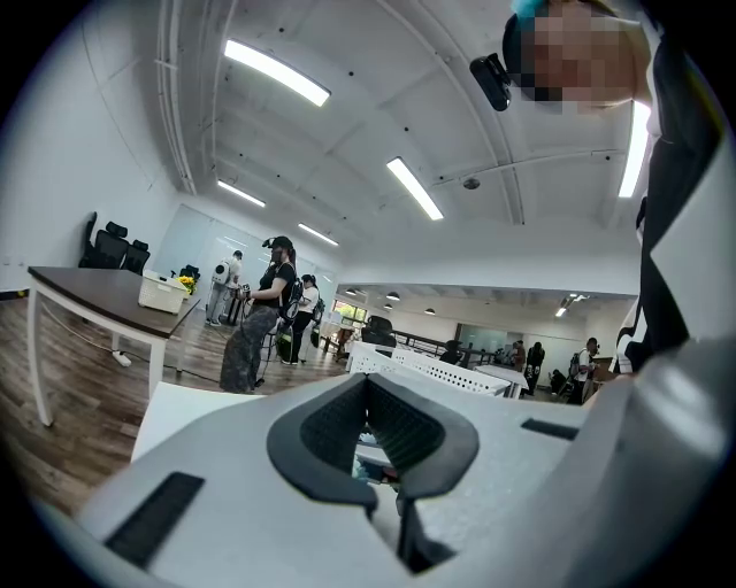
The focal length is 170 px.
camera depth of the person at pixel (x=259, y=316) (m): 1.33
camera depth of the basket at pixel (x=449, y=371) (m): 0.46
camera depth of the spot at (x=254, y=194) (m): 4.09
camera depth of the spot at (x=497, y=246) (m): 2.80
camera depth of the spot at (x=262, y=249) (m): 4.61
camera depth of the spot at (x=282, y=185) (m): 3.79
